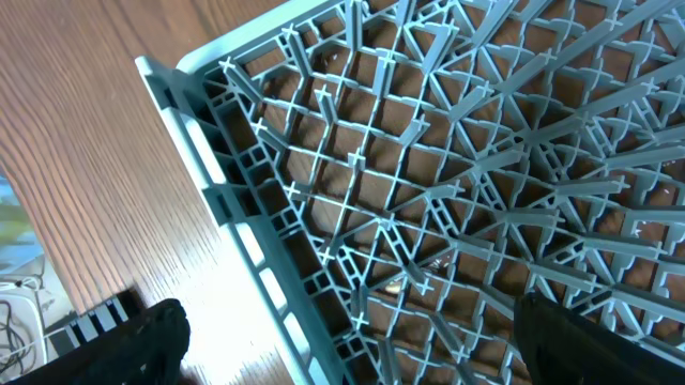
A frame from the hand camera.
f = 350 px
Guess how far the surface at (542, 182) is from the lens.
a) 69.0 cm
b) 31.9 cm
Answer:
b) 31.9 cm
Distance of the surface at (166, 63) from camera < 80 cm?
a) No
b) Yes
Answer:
b) Yes
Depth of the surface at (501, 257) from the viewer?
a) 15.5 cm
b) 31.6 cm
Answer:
b) 31.6 cm
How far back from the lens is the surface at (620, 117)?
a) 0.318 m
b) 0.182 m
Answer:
a) 0.318 m
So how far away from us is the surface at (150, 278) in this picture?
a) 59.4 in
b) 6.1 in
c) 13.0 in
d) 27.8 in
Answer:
c) 13.0 in
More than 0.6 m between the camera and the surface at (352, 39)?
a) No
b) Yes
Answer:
a) No
